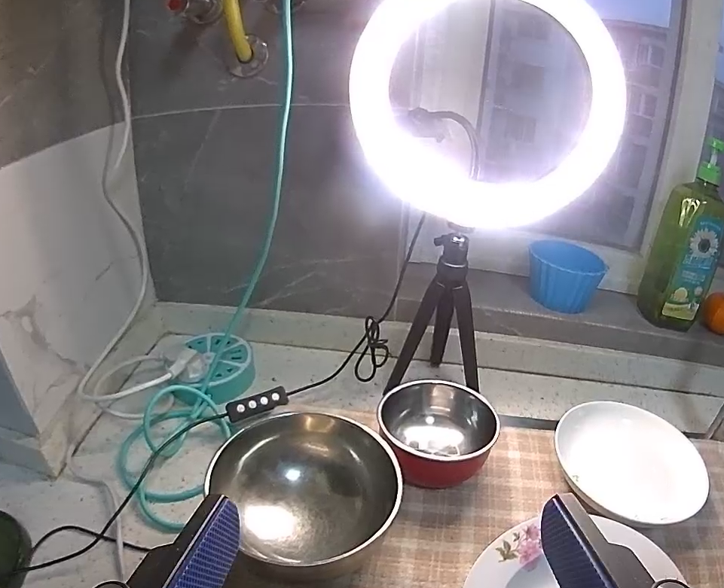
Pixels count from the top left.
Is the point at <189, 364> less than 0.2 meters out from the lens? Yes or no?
no

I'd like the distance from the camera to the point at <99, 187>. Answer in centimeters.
49.6 centimeters, roughly.

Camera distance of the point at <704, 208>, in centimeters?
Depth: 48.2 centimeters.

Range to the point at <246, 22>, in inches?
About 18.0 inches from the camera.

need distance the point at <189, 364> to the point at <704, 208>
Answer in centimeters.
Looks like 67.4 centimeters.

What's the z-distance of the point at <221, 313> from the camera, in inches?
Roughly 25.2 inches from the viewpoint.

